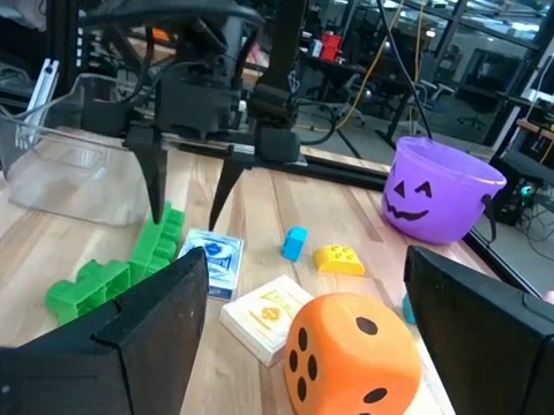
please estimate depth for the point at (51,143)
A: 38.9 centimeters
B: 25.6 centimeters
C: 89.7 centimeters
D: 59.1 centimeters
A: 38.9 centimeters
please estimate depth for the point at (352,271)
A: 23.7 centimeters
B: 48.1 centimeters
B: 48.1 centimeters
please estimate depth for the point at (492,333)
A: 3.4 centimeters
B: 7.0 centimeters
B: 7.0 centimeters
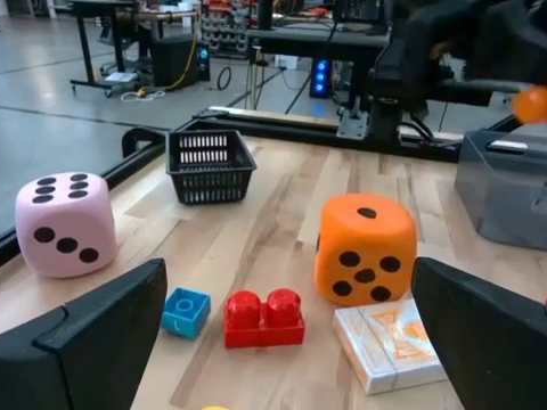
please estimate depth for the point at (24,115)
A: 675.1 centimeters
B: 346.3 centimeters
B: 346.3 centimeters
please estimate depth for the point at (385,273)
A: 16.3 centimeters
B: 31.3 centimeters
B: 31.3 centimeters
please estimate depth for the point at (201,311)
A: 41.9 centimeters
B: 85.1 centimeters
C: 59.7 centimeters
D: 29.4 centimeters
D: 29.4 centimeters
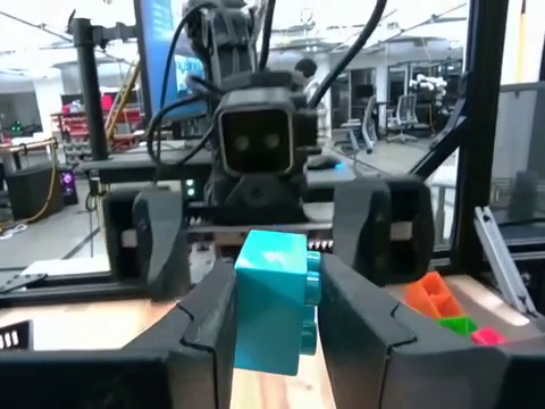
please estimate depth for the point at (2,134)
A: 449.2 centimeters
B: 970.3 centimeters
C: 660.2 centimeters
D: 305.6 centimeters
A: 449.2 centimeters
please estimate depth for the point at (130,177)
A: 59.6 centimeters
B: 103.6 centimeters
B: 103.6 centimeters
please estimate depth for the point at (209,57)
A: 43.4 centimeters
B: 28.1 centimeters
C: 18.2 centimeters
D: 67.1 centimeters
A: 43.4 centimeters
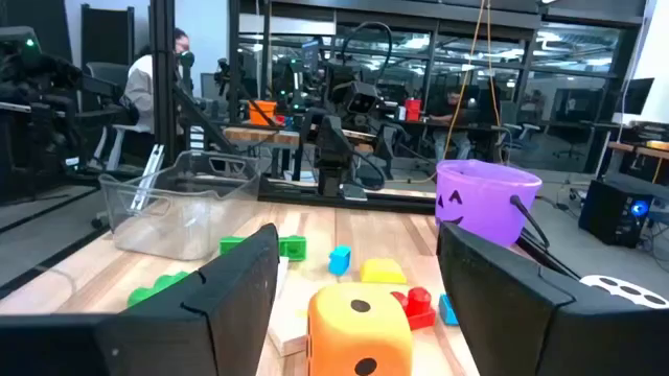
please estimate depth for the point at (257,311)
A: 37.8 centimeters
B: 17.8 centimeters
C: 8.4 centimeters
C: 8.4 centimeters
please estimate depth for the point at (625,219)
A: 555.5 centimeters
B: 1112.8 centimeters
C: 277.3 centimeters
C: 277.3 centimeters
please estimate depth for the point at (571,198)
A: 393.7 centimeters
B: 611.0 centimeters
A: 393.7 centimeters
